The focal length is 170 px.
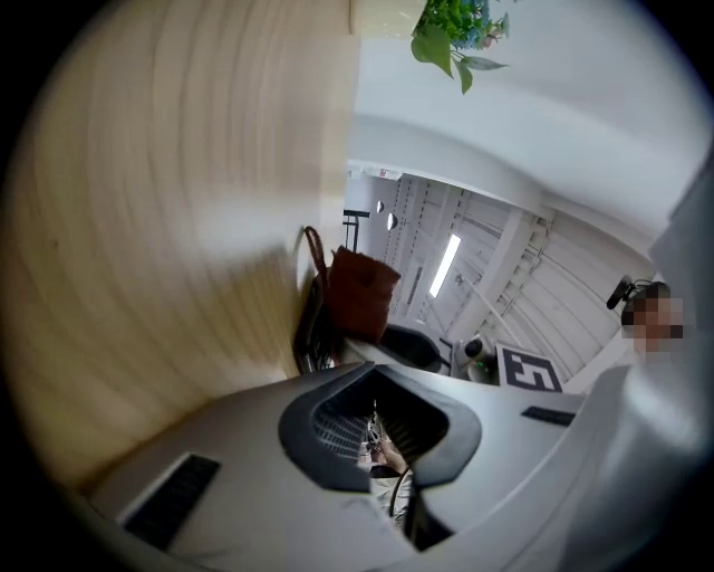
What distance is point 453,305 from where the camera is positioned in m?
3.125

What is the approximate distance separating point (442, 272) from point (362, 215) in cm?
252.4

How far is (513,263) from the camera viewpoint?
1769 millimetres

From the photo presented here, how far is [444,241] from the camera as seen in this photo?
3502 millimetres

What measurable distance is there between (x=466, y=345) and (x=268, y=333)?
161 mm

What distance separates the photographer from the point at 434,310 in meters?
3.829

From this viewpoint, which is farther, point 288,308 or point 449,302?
point 449,302

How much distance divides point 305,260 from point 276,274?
0.199 feet

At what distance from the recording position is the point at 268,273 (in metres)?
0.072

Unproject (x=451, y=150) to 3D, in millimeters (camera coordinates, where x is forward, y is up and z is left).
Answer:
(891, 880, -555)

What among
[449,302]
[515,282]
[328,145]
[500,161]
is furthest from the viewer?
[449,302]

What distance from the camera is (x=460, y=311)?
290.9 centimetres

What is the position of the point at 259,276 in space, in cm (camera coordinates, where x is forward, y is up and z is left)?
(6.4, 0.2, 4.7)

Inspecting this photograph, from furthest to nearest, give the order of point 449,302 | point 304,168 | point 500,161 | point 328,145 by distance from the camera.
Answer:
point 449,302
point 500,161
point 328,145
point 304,168

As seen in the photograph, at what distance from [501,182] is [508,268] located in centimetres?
127.2

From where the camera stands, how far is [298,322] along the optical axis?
0.129 meters

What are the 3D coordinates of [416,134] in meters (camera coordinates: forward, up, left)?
(0.837, 0.924, -0.302)

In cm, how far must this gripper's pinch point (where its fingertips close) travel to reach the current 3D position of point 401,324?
6.6

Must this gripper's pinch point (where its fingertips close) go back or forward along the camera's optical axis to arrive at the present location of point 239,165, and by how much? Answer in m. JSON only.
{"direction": "back", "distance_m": 0.072}

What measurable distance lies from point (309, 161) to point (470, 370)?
0.210 metres

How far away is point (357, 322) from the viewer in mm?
134

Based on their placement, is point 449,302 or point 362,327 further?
point 449,302

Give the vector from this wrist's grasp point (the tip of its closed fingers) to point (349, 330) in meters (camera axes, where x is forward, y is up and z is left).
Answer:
(0.026, 0.012, 0.024)

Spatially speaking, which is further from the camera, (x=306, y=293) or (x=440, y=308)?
(x=440, y=308)

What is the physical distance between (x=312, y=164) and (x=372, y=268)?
9.9cm

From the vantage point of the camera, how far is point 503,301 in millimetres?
2010

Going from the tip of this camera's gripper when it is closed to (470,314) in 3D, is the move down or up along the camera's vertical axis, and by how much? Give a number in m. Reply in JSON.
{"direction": "down", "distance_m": 0.472}
